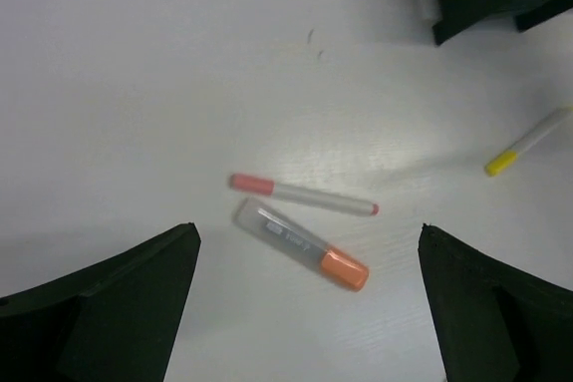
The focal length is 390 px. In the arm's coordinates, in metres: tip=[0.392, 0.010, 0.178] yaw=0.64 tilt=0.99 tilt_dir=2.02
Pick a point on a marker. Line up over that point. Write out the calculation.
Marker: pixel (257, 218)
Going straight down, the gripper lands at: (255, 227)
Gap right in the picture ≈ 0.002 m
Gap up in the picture ≈ 0.006 m
Picture right, in the arm's axes = (cos(yaw), sin(yaw)) = (cos(0.64), sin(0.64)) = (0.802, 0.597)
Picture up, in the arm's axes = (-sin(yaw), cos(yaw)) = (-0.597, 0.802)
Move = gap right × picture right + gap up × picture up = 0.002 × (0.802, 0.597) + 0.006 × (-0.597, 0.802) = (-0.002, 0.006) m
Goal = tip + move = (0.392, 0.010) + (-0.002, 0.006) = (0.390, 0.016) m
Distance to move = √((-0.002)² + 0.006²) = 0.006 m
Lined up already (within 0.02 m)? 0.006 < 0.02, so yes
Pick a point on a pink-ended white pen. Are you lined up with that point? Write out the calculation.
Pink-ended white pen: pixel (249, 184)
Going straight down, the gripper lands at: (255, 227)
Gap right in the picture ≈ -0.005 m
Gap up in the picture ≈ 0.034 m
Picture right, in the arm's axes = (cos(yaw), sin(yaw)) = (cos(0.64), sin(0.64)) = (0.802, 0.597)
Picture up, in the arm's axes = (-sin(yaw), cos(yaw)) = (-0.597, 0.802)
Move = gap right × picture right + gap up × picture up = -0.005 × (0.802, 0.597) + 0.034 × (-0.597, 0.802) = (-0.024, 0.024) m
Goal = tip + move = (0.392, 0.010) + (-0.024, 0.024) = (0.368, 0.034) m
Distance to move = √((-0.024)² + 0.024²) = 0.034 m
Lined up (within 0.02 m)? 0.034 ≥ 0.02, so no
